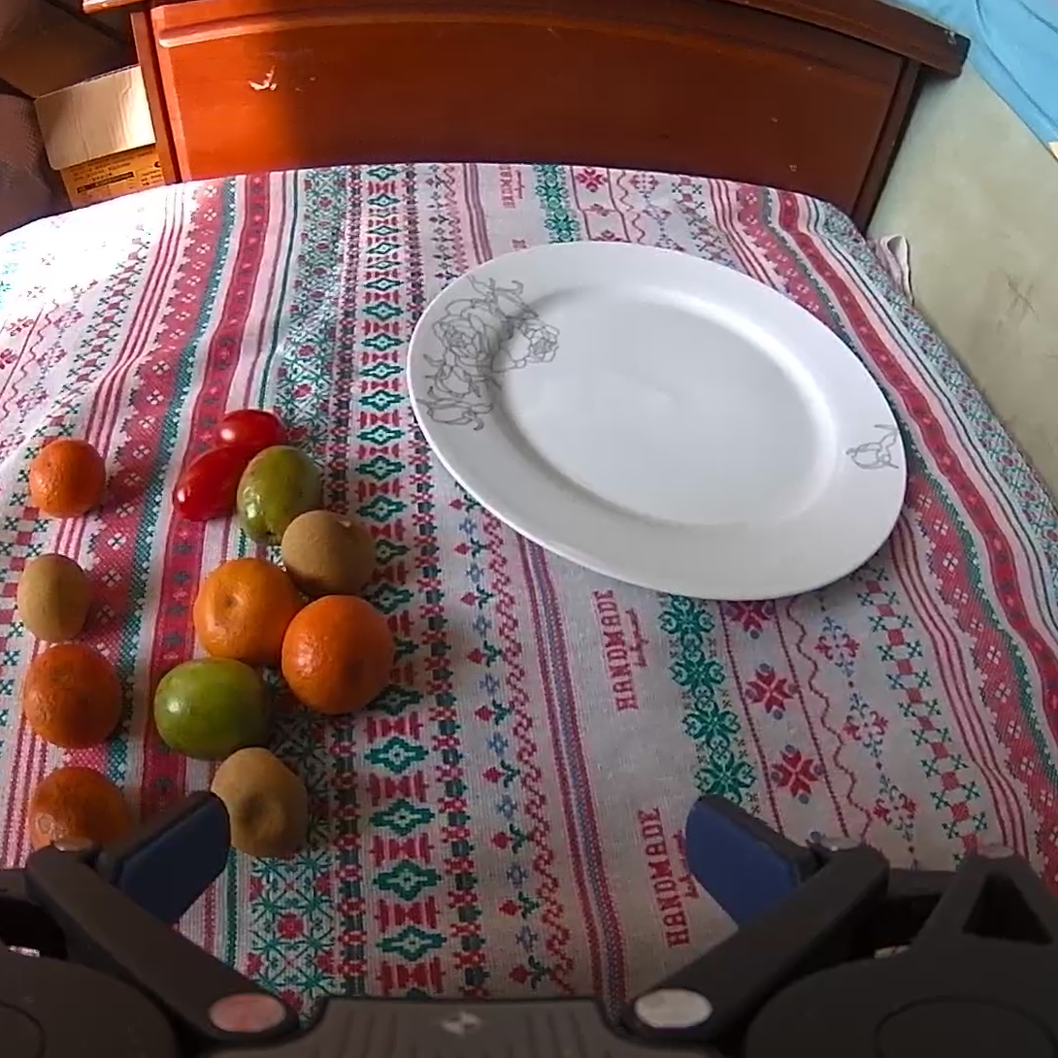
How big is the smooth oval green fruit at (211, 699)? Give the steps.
Real size ≈ 2.7 cm
Opposite edges: (211, 658), (211, 759)
Apparent size = 759 - 658 = 101 px
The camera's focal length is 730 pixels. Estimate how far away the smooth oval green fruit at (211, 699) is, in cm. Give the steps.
Distance = focal length * real size / apparent size = 730 * 2.7 / 101 = 19.5 cm
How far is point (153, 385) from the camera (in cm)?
27.1
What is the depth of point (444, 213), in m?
0.33
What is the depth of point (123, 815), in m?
0.17
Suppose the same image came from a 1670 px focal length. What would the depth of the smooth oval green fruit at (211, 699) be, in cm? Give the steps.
Distance = focal length * real size / apparent size = 1670 * 2.7 / 101 = 44.6 cm
